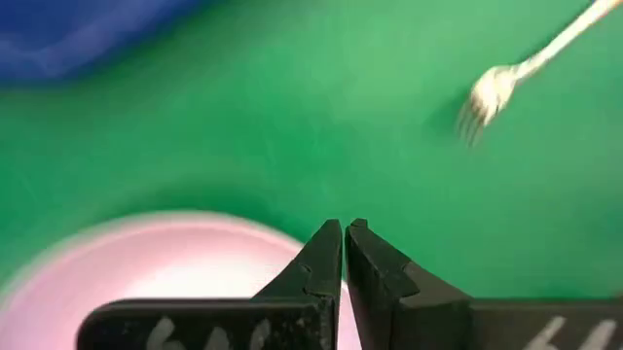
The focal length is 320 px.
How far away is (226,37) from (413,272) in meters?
0.18

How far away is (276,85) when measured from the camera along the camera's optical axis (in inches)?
8.20

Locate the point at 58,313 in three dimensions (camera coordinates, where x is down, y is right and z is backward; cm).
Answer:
(9.1, -17.1, -20.9)

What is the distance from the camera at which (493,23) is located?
21.6 centimetres

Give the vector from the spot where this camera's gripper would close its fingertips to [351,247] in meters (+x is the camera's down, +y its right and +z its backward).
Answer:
(0.000, 0.000, 0.021)

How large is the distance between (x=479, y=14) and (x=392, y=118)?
90 millimetres

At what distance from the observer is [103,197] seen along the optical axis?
8.32 inches

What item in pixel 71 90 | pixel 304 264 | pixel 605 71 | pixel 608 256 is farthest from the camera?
pixel 608 256

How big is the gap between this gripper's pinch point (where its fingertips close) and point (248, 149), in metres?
0.13

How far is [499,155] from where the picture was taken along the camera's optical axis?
0.800 feet

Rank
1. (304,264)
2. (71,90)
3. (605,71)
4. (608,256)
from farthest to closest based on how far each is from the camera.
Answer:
(608,256) → (605,71) → (71,90) → (304,264)

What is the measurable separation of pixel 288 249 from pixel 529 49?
0.23 metres

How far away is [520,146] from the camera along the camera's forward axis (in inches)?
9.62

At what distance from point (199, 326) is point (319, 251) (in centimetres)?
4.5

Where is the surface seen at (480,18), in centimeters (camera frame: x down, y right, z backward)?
(-10.9, 11.4, -21.4)

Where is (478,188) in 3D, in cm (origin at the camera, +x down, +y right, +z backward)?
(0.8, 13.1, -25.0)

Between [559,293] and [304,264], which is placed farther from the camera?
[559,293]

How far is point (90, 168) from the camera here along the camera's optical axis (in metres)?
0.20

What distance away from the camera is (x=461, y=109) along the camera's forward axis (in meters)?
0.23

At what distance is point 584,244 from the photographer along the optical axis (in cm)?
27.8

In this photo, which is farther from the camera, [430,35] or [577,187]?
[577,187]

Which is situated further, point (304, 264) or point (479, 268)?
point (479, 268)

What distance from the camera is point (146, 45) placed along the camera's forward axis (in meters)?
0.19

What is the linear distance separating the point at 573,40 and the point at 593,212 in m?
0.15

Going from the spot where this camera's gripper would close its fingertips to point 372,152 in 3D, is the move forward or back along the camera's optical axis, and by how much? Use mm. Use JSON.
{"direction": "forward", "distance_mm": 120}

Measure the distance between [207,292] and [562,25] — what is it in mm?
324

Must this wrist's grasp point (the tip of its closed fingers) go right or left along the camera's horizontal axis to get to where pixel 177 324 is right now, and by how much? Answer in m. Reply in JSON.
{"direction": "left", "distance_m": 0.025}
